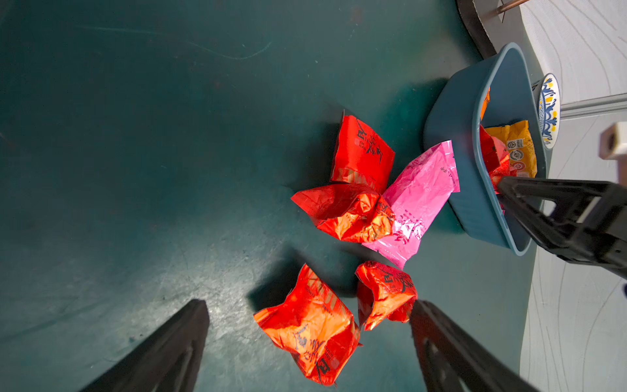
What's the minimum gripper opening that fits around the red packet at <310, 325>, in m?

0.066 m

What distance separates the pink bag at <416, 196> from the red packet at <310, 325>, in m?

0.138 m

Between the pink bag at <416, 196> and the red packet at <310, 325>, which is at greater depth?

the pink bag

